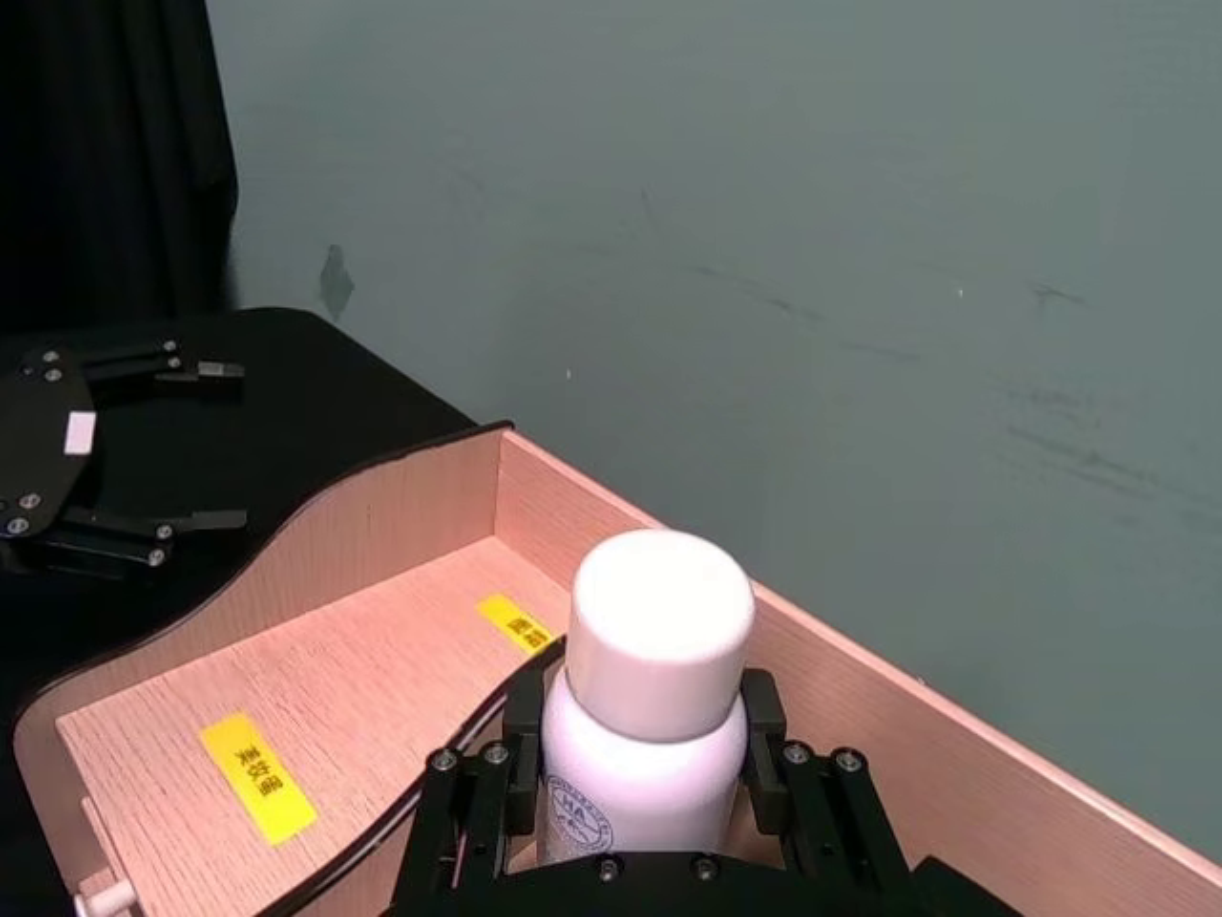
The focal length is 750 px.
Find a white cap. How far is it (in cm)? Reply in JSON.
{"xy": [663, 602], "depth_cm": 13.3}
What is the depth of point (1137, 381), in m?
0.291
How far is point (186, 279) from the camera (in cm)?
84.9
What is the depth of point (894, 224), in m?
0.341
